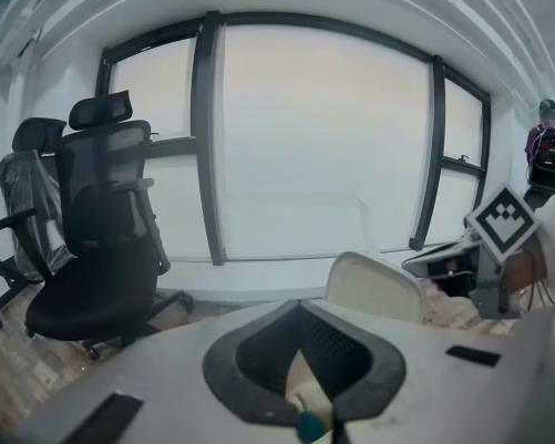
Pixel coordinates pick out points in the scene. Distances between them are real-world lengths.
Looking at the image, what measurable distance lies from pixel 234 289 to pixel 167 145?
100.2cm

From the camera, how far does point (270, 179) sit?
3.554ft

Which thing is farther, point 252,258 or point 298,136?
point 252,258

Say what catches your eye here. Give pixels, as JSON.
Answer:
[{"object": "lid", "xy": [373, 288]}]

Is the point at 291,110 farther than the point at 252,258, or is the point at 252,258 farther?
the point at 252,258

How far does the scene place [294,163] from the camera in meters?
1.045

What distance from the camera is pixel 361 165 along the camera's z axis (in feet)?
3.445

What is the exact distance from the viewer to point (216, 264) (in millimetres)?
1190

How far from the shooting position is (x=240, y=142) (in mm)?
996

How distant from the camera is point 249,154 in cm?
102.4

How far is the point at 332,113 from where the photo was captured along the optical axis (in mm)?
927

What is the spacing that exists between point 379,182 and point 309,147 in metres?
0.591

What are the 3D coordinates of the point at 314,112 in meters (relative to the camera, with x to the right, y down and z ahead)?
(0.221, -0.701, 0.927)

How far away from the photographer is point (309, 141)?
3.262ft

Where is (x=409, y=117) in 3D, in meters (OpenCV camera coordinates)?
(0.983, -0.796, 0.908)

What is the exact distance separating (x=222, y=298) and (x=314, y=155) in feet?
3.542

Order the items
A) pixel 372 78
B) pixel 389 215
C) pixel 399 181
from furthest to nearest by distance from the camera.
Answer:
pixel 389 215, pixel 399 181, pixel 372 78

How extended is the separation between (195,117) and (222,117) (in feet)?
0.538
